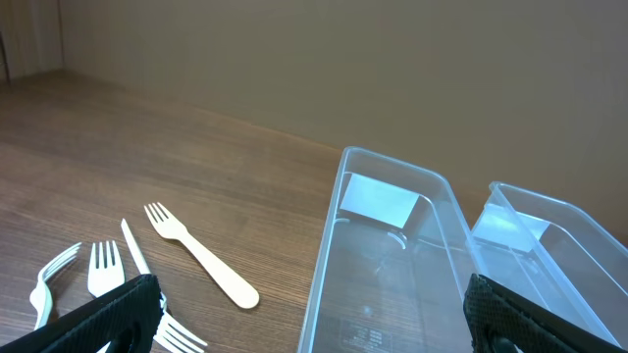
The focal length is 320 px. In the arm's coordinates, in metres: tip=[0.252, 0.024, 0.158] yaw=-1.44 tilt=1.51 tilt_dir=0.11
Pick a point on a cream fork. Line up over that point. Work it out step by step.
Cream fork: at (171, 228)
Spot straight below the gripper: below the image
Error right in the image ≈ -0.108 m
Error up in the image ≈ 0.193 m
Image right, in the arm's axes = (cos(yaw), sin(yaw)) = (cos(-1.44), sin(-1.44)) = (0.130, -0.991)
Image up, in the arm's axes = (-sin(yaw), cos(yaw)) = (0.991, 0.130)
Move = error right × image right + error up × image up = -0.108 × (0.130, -0.991) + 0.193 × (0.991, 0.130) = (0.177, 0.132) m
Goal = tip + move = (0.252, 0.024) + (0.177, 0.132) = (0.429, 0.156) m
Length of the move = √(0.177² + 0.132²) = 0.221 m
Lined up to begin with (within 0.02 m)? 0.221 ≥ 0.02, so no
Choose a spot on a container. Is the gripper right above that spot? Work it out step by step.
Container: at (395, 265)
Spot straight below the gripper: below the image
Error right in the image ≈ 0.148 m
Error up in the image ≈ 0.212 m
Image right, in the arm's axes = (cos(yaw), sin(yaw)) = (cos(-1.44), sin(-1.44)) = (0.130, -0.991)
Image up, in the arm's axes = (-sin(yaw), cos(yaw)) = (0.991, 0.130)
Move = error right × image right + error up × image up = 0.148 × (0.130, -0.991) + 0.212 × (0.991, 0.130) = (0.229, -0.119) m
Goal = tip + move = (0.252, 0.024) + (0.229, -0.119) = (0.481, -0.095) m
Length of the move = √(0.229² + (-0.119)²) = 0.258 m
Lined up (within 0.02 m)? 0.258 ≥ 0.02, so no
